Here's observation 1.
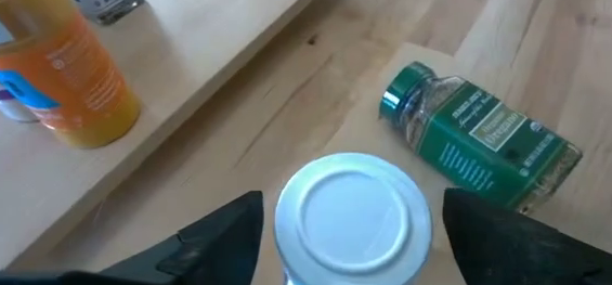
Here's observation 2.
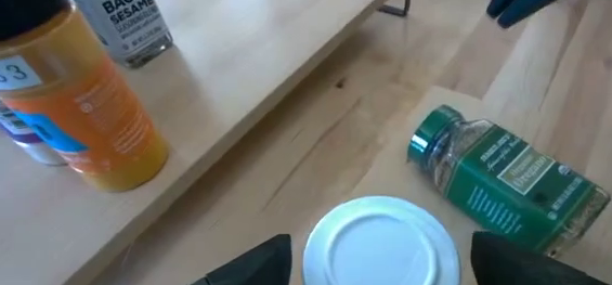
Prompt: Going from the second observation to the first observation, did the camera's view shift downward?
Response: Yes

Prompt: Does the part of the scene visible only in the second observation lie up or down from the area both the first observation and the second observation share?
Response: Up

